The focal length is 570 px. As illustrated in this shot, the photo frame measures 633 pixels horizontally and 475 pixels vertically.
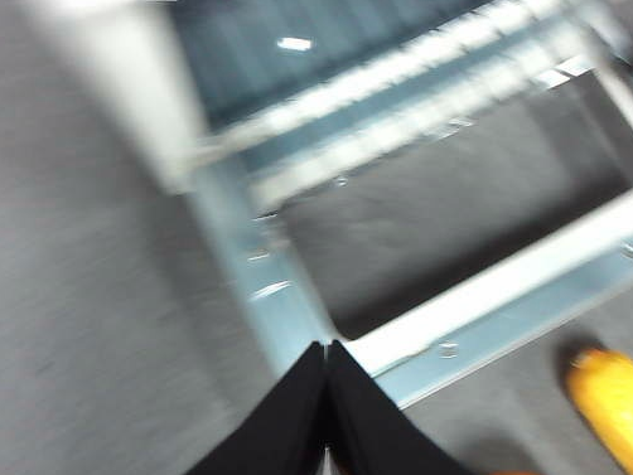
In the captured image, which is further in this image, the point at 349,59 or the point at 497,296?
the point at 349,59

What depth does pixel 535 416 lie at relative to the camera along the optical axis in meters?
0.339

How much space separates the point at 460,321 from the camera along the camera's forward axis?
1.008ft

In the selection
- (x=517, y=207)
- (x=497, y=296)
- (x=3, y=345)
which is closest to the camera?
(x=497, y=296)

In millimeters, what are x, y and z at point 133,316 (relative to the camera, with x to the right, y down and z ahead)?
(-108, 47, 343)

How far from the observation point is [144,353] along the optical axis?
13.33 inches

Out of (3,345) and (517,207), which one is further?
(517,207)

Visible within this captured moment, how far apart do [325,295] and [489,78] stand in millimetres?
186

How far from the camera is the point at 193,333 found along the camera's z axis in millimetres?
343

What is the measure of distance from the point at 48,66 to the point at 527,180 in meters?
0.323

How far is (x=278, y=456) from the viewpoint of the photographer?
79 mm

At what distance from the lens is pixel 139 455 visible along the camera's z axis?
0.326 m

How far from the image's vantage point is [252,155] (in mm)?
338

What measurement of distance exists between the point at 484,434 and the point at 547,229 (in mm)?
133

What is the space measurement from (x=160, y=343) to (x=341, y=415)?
0.269 metres

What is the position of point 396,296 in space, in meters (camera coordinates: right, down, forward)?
(0.049, 0.036, 0.352)

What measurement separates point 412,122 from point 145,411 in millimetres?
238

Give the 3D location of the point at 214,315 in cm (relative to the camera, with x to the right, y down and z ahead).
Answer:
(-6.1, 4.7, 34.5)

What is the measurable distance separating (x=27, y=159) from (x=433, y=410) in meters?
0.292

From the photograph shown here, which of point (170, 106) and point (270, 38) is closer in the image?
point (170, 106)

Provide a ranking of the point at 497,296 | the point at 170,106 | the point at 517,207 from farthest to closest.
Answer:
the point at 517,207 → the point at 497,296 → the point at 170,106

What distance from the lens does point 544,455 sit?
334 mm

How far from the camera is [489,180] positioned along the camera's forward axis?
0.372 meters
